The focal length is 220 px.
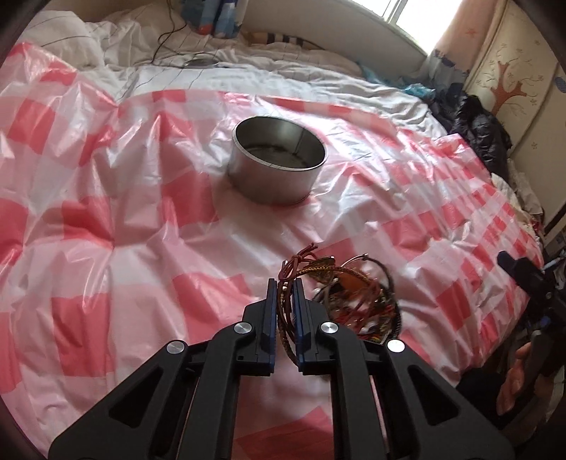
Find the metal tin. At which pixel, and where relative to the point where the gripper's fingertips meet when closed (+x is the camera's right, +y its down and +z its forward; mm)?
(276, 177), offset (-4, -81, 56)

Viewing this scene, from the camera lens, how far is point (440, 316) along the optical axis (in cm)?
16.7

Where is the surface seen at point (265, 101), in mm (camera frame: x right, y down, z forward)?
(-30, -239, 354)

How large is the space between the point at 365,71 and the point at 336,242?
1.088 m

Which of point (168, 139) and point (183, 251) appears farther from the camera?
point (168, 139)

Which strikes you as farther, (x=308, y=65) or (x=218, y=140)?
(x=308, y=65)

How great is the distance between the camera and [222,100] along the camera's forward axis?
29.6 cm

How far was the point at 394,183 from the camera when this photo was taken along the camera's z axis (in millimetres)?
281

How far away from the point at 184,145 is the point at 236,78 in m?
0.331

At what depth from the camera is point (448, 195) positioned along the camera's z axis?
363 millimetres

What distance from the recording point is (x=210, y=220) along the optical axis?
181mm

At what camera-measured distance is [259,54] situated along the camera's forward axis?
61.6cm

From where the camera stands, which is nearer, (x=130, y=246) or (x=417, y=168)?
(x=130, y=246)

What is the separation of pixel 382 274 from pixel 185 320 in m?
0.171

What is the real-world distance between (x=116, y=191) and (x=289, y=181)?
0.540 ft

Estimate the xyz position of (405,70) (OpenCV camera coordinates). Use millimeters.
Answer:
(806, -1037, 952)

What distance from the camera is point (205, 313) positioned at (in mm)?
120

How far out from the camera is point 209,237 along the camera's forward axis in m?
0.171
